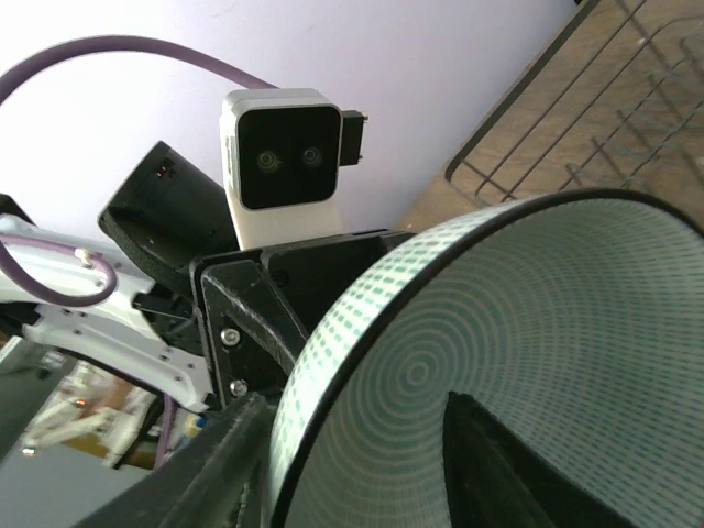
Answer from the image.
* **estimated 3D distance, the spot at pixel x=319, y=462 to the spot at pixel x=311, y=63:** 704 millimetres
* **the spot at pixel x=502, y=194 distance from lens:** 530 millimetres
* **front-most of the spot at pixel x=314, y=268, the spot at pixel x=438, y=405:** The spot at pixel x=438, y=405
